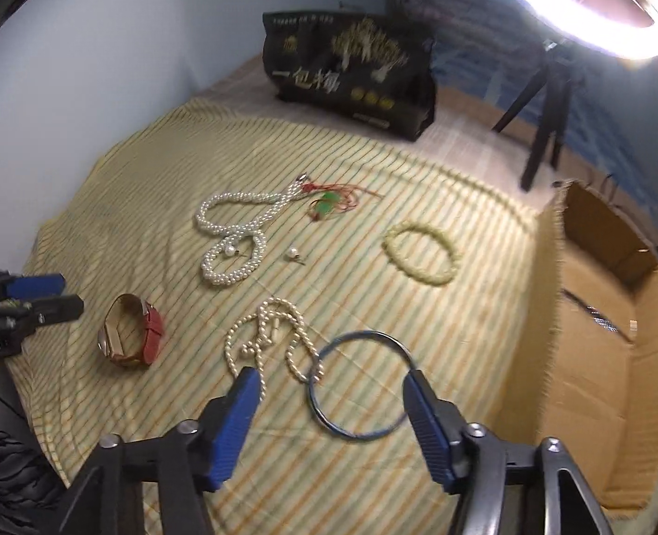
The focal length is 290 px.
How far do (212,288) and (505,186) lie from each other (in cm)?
31.9

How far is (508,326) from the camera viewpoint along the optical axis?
18.4cm

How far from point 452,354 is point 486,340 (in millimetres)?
31

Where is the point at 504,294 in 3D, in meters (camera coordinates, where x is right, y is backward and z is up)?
(0.142, -0.198, -0.018)

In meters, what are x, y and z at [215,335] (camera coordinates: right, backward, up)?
(-0.083, -0.192, -0.048)

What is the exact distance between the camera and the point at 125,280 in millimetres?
219

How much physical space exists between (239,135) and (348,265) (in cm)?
23.0

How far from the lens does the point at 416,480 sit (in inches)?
5.29

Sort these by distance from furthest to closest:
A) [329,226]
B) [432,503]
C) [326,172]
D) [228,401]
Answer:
[326,172] → [329,226] → [432,503] → [228,401]

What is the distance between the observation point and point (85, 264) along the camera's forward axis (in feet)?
0.762

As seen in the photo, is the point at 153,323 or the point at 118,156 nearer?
the point at 153,323

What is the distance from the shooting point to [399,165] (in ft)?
0.915

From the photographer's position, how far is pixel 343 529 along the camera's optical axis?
4.69 inches

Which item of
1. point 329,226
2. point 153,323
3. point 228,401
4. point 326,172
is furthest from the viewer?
point 326,172

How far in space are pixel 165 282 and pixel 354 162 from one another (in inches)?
8.42

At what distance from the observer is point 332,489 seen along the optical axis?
135 mm

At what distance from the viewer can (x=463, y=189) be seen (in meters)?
0.257

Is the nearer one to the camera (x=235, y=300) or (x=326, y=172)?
(x=235, y=300)

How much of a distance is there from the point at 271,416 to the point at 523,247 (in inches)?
10.07

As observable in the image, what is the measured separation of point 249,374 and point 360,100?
32.2 cm

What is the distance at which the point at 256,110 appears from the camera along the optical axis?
36.0 centimetres

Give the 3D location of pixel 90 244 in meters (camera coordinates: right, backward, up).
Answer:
(-0.277, -0.247, 0.036)

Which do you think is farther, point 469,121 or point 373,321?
point 469,121
